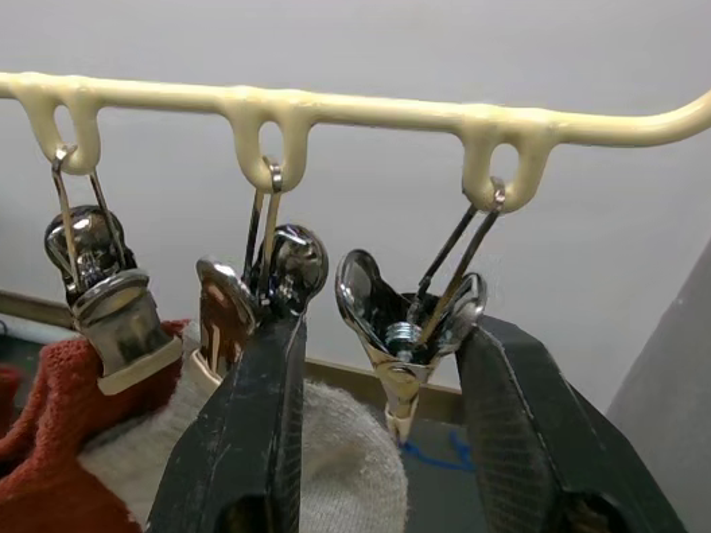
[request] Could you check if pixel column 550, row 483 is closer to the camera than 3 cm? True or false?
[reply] false
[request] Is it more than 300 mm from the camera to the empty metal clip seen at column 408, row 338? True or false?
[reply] false
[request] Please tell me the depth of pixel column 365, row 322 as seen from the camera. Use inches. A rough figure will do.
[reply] 4 in
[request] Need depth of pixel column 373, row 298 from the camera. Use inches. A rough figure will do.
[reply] 4 in
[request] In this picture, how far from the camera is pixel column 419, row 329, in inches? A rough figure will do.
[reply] 4 in
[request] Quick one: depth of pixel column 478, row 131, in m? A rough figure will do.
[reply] 0.09 m
